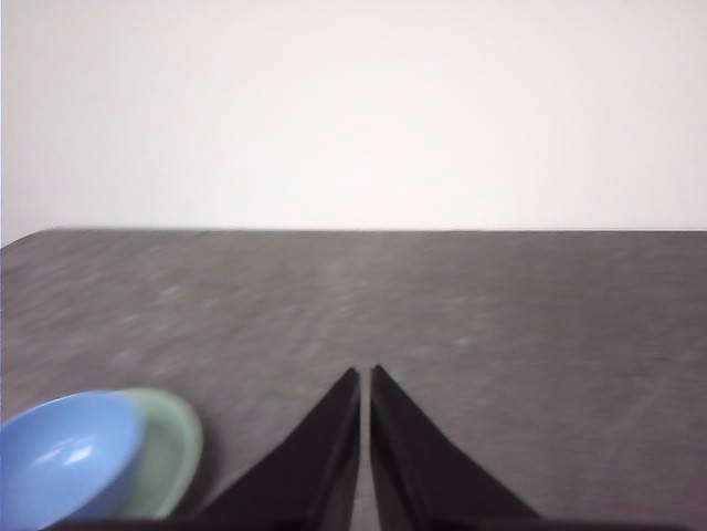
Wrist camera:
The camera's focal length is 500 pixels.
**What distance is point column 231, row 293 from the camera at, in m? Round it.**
0.68 m

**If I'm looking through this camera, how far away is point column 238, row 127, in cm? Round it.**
78 cm

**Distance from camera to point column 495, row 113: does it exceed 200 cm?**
no

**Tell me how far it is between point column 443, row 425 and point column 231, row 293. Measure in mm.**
361 mm

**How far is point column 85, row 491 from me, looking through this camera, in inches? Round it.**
16 in

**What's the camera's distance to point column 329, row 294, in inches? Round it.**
26 in

